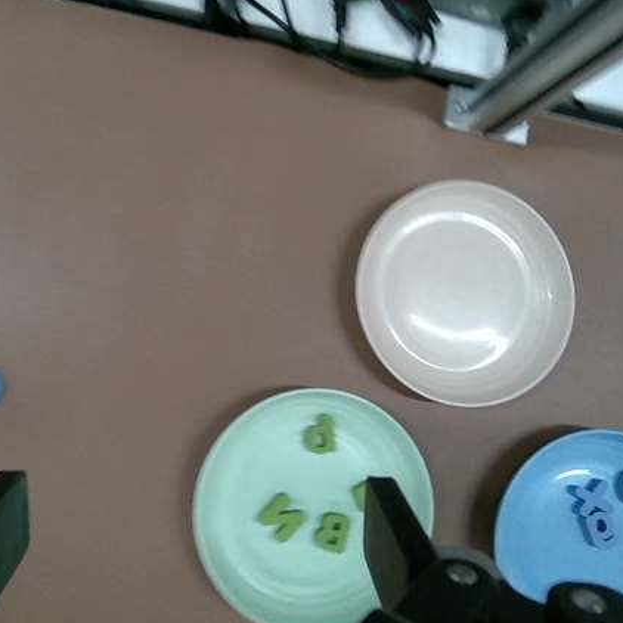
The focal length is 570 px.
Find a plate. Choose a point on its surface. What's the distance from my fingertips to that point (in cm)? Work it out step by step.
Where the fingertips would meet: at (197, 503), depth ≈ 16.4 cm
Plate: at (295, 453), depth ≈ 47.5 cm
Ahead = object depth - fingertip depth = 47.5 - 16.4 = 31.1 cm
Right of the fingertips ≈ 6.2 cm
Down from the fingertips ≈ 7.6 cm
Distance = sqrt(ahead^2 + right^2 + down^2) = sqrt(31.1^2 + 6.2^2 + 7.6^2) = 32.6 cm
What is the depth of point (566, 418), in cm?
50.4
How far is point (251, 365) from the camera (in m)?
0.485
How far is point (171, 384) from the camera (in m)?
0.478
